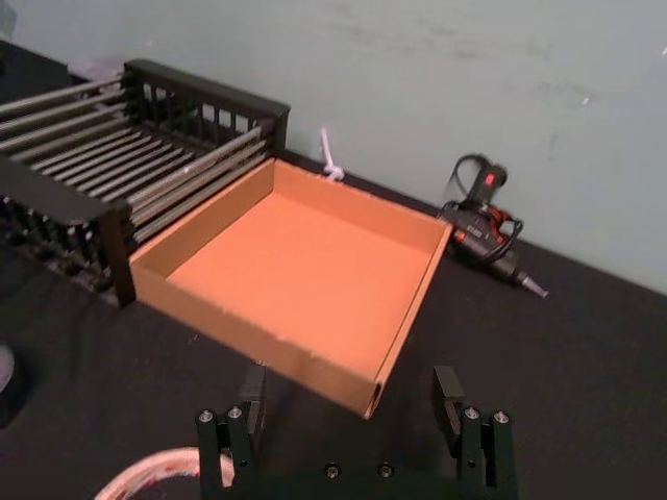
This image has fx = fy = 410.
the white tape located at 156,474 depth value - 8.6 in
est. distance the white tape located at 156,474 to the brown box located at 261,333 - 3.7 in
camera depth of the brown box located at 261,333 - 10.4 in
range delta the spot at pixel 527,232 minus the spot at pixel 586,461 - 7.8 in
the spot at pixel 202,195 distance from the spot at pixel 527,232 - 13.8 in
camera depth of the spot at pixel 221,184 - 14.7 in
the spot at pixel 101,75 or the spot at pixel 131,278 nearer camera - the spot at pixel 131,278
